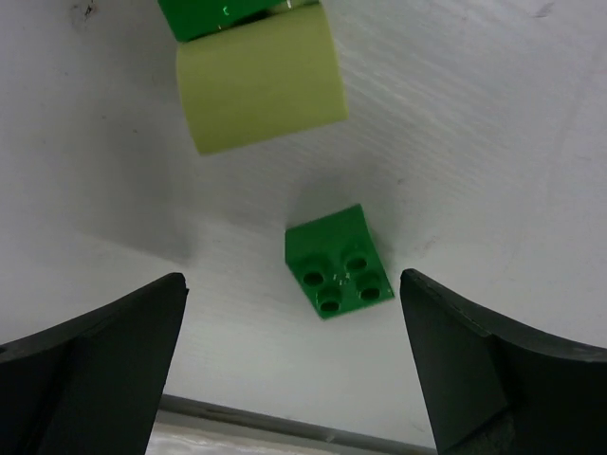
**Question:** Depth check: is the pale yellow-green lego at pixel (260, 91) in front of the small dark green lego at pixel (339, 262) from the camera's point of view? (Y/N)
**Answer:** Y

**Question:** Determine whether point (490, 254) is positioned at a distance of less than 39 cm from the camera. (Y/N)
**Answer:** Y

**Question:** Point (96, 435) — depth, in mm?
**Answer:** about 86 mm

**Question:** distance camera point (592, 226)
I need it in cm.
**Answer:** about 15.3 cm

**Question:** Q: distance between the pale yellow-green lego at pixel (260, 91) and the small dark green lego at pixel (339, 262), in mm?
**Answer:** about 74 mm

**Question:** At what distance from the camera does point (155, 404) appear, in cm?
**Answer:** about 11.9 cm

